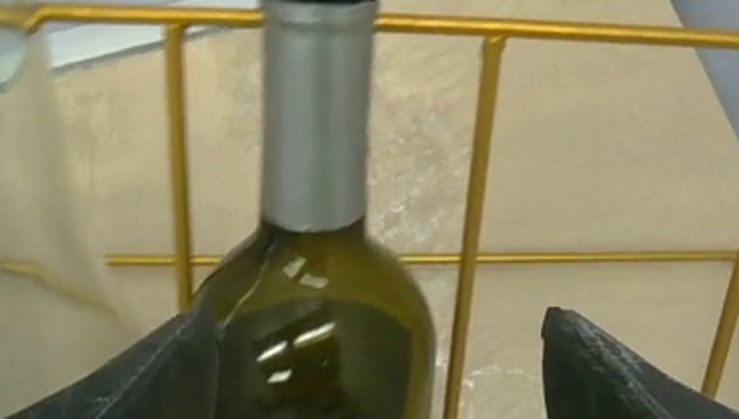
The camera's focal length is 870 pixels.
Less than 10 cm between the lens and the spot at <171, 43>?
no
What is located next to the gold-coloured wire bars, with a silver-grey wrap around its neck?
A green bottle
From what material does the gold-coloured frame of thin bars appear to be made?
The frame appears to be made of metal wire.
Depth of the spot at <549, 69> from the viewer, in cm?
around 46.5 cm
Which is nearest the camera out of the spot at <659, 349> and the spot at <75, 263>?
the spot at <75, 263>
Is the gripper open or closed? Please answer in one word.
Open
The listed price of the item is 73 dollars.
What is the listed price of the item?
The listed price of the item is 73 dollars.
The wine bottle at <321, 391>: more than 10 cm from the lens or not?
yes
